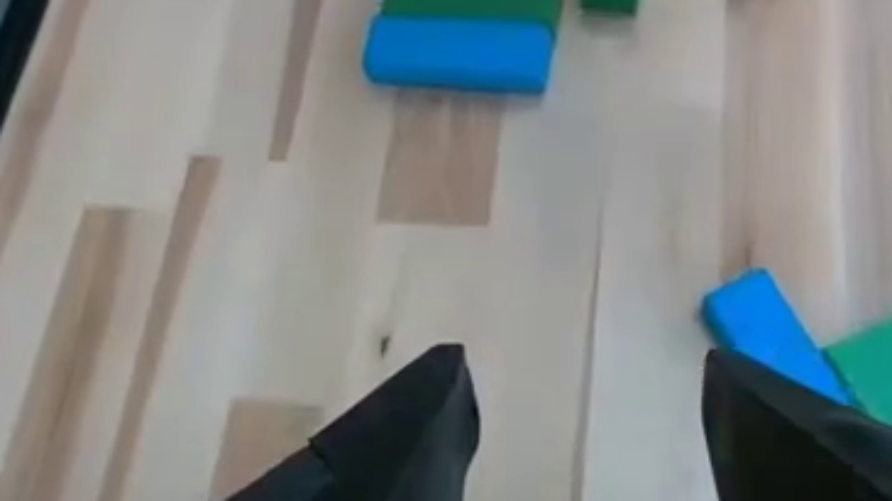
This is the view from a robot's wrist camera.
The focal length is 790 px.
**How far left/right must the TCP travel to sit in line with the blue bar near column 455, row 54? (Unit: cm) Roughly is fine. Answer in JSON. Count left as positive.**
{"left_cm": 4}

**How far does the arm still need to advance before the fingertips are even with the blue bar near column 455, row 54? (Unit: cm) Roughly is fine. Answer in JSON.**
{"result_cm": 23}

